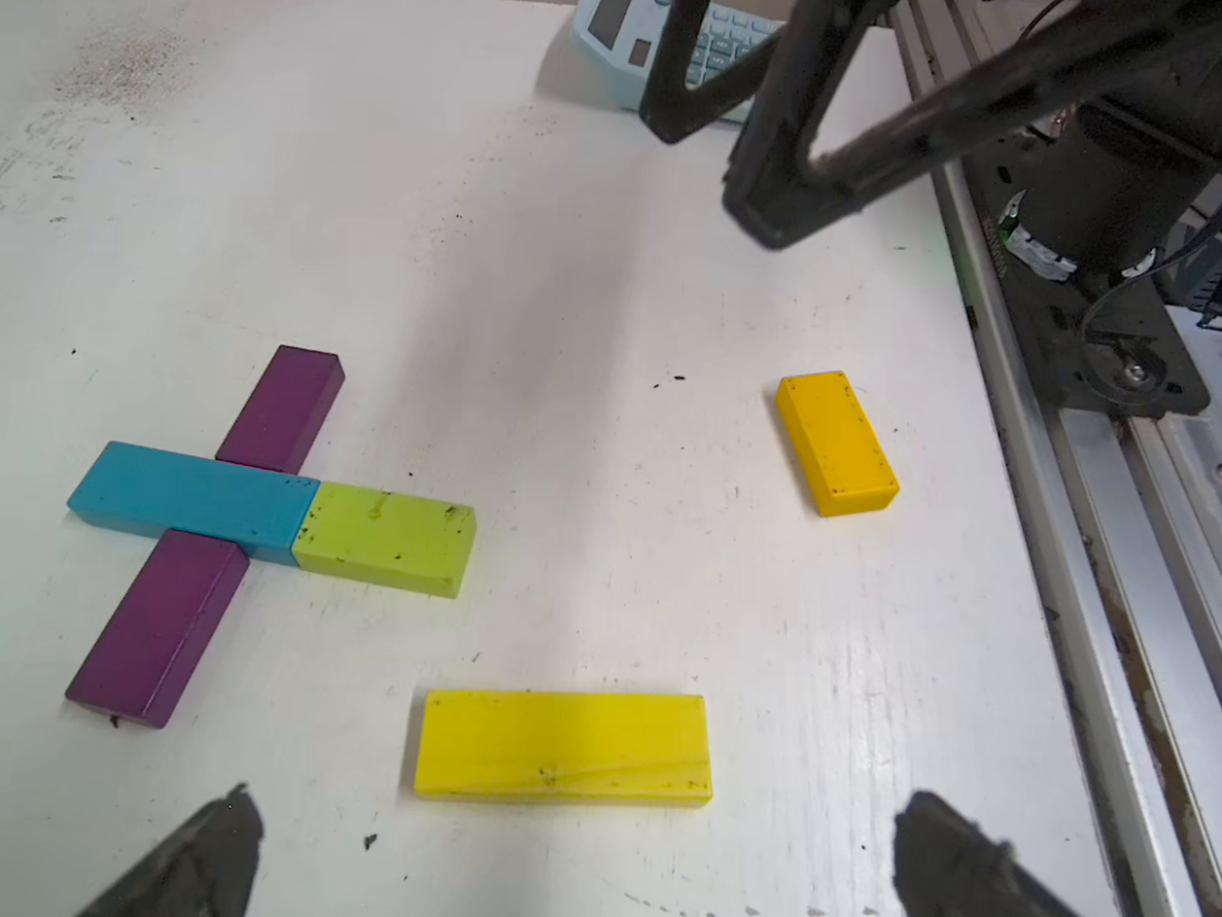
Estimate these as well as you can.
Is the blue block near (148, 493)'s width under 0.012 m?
No.
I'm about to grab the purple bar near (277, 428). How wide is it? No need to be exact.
3 cm.
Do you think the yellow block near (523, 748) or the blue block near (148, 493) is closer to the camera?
The yellow block.
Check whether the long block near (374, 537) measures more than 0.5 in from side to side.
Yes.
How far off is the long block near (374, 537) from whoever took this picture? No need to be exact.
24 cm.
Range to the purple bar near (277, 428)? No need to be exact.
27 cm.
